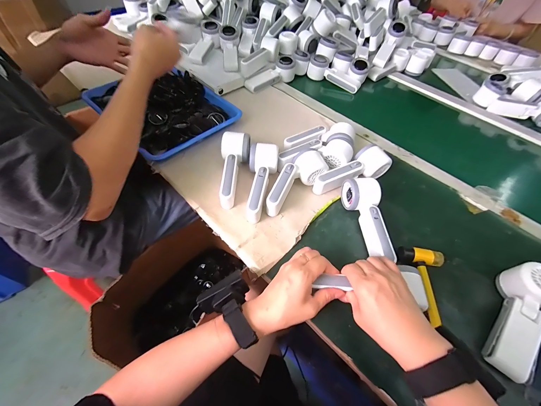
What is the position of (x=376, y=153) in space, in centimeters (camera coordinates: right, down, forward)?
(21.2, -9.9, 47.6)

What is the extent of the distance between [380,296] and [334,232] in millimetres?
172

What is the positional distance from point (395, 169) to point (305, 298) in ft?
1.22

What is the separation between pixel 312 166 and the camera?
0.46 meters

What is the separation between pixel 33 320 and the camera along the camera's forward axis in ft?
3.09

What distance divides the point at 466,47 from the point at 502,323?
106.2 centimetres

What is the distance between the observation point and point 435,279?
39.3 cm

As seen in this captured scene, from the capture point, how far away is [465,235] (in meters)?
0.44

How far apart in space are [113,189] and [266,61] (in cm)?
57.3

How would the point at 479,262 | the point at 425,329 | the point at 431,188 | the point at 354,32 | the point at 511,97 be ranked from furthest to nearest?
the point at 354,32 > the point at 511,97 > the point at 431,188 > the point at 479,262 > the point at 425,329

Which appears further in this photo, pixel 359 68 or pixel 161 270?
pixel 161 270

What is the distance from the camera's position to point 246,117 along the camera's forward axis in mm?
614

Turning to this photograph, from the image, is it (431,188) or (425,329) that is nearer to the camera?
(425,329)

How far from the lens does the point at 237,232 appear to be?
0.42m

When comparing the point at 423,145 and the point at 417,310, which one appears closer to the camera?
the point at 417,310

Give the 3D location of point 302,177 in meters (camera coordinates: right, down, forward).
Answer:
(0.062, -0.050, 0.465)

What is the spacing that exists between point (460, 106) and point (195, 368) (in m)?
0.98

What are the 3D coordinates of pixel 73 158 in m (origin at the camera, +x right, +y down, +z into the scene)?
(-0.243, -0.055, 0.295)

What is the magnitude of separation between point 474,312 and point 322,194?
29.9 cm

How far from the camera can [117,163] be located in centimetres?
34.6

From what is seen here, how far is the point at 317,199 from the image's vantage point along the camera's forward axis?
0.47 m

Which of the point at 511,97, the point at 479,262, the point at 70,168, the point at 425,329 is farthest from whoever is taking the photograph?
the point at 511,97

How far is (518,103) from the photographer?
66.8cm
